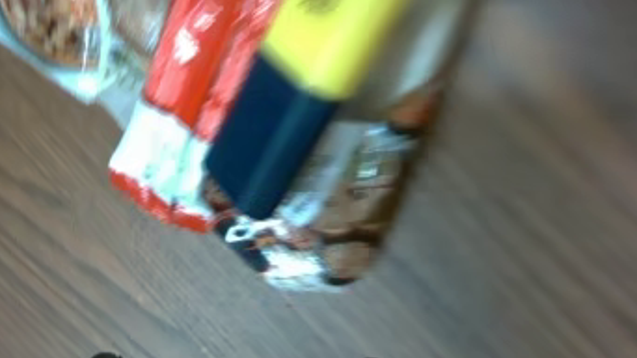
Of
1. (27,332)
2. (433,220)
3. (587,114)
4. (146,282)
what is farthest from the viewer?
(27,332)

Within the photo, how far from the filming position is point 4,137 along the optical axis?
0.801 feet

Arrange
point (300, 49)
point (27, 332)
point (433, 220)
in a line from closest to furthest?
point (300, 49), point (433, 220), point (27, 332)

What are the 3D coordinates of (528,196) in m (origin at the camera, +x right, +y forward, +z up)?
(0.055, 0.169, -0.005)

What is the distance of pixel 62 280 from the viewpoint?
0.254 meters

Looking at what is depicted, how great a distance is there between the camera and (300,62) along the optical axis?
127 millimetres

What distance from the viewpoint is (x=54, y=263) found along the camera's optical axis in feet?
0.830

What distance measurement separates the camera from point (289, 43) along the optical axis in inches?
5.03

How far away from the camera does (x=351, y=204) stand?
0.534ft

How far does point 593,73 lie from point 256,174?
86mm

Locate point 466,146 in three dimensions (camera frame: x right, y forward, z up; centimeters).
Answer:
(4.0, 17.1, 0.9)

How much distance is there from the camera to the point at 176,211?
0.549ft

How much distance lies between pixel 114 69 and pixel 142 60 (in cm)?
1.7

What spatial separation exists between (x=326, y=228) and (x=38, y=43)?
104 mm

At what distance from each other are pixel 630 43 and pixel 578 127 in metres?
0.023

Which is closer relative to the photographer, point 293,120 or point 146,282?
point 293,120

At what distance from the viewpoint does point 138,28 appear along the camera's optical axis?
0.159 m

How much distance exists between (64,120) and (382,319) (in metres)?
0.141

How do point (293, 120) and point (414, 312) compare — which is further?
point (414, 312)

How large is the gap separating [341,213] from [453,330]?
0.056 m

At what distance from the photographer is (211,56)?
0.469 feet

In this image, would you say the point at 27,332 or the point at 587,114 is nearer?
the point at 587,114

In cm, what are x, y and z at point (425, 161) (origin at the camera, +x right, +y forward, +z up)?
(3.0, 17.6, 0.5)
